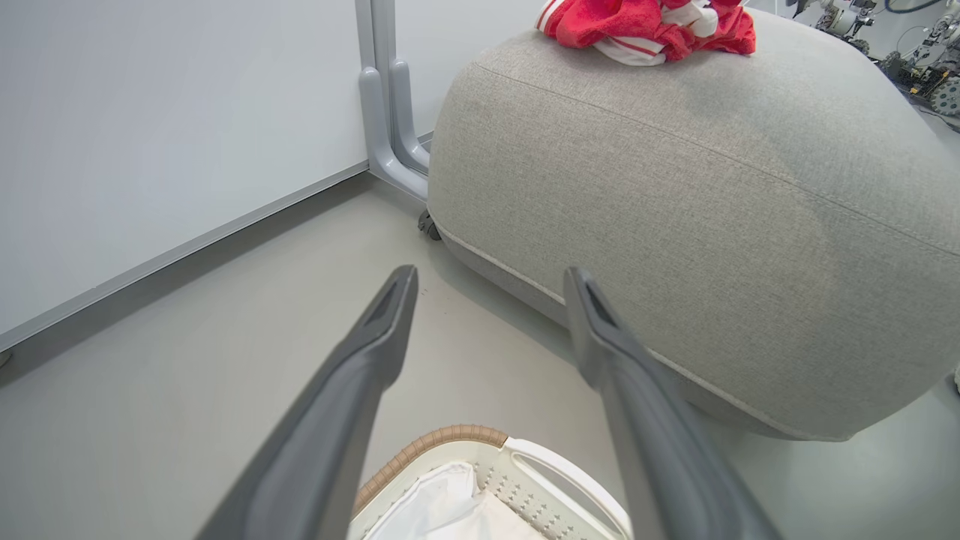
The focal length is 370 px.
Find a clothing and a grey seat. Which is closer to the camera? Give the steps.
Clothing: at (648, 32), depth: about 32.6 cm
Grey seat: at (738, 181), depth: about 29.5 cm
Comparison: 29.5 < 32.6
Answer: grey seat
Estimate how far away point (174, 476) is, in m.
0.356
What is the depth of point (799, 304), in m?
0.292
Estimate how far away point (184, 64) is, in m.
0.390
